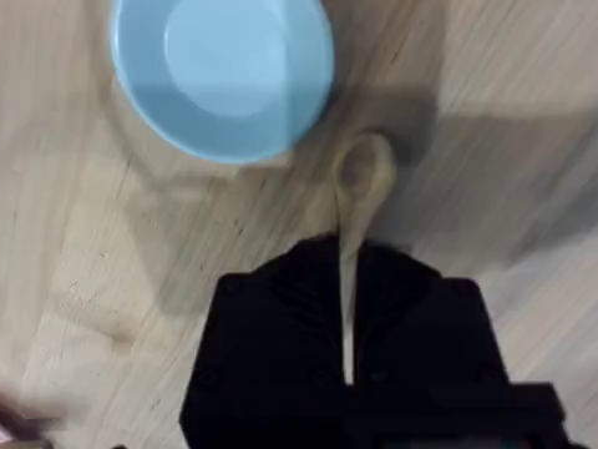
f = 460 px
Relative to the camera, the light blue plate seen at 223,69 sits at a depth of 6.9 in.
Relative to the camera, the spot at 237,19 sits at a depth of 6.5 in.
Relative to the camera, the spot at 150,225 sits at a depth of 8.4 in.
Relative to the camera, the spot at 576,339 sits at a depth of 8.6 in.
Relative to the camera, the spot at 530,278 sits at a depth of 8.1 in.
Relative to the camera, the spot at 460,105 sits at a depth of 6.8 in.
